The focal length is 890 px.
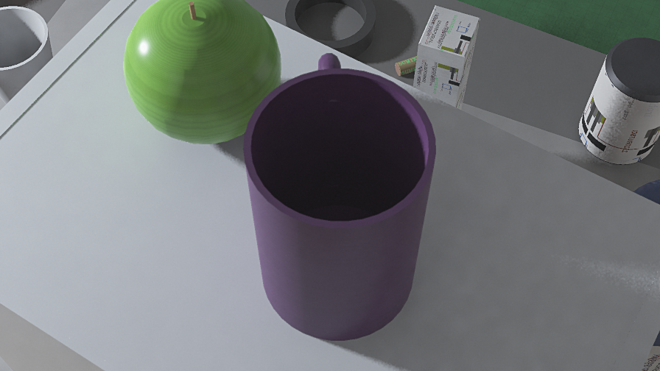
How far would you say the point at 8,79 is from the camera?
84.4 cm

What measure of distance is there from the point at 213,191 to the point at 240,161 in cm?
2.3

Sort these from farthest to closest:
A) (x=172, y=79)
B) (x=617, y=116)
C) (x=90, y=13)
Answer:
(x=90, y=13)
(x=617, y=116)
(x=172, y=79)

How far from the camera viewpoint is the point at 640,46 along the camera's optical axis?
812 millimetres

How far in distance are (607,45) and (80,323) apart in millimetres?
1873

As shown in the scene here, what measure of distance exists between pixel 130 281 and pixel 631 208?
0.263 meters

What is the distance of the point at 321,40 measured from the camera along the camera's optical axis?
927 mm

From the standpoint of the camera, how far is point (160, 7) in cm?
45.1

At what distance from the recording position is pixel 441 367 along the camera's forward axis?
42.6 centimetres

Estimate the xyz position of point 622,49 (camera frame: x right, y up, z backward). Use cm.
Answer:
(26.5, 12.3, -80.9)

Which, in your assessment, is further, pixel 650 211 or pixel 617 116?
pixel 617 116

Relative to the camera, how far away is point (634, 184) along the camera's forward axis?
0.864 metres

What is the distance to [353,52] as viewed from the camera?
938mm

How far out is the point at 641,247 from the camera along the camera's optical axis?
1.509ft

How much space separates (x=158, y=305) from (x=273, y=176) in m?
0.092

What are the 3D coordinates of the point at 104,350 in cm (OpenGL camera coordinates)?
(-10.8, -8.0, -43.1)

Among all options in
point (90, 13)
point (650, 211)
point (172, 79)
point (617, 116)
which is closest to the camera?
point (172, 79)

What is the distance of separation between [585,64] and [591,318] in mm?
556

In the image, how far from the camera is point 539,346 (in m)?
0.432

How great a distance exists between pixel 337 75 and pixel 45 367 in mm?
281

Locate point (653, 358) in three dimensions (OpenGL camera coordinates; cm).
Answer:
(22.9, -12.2, -63.3)

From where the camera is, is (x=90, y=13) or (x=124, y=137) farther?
(x=90, y=13)
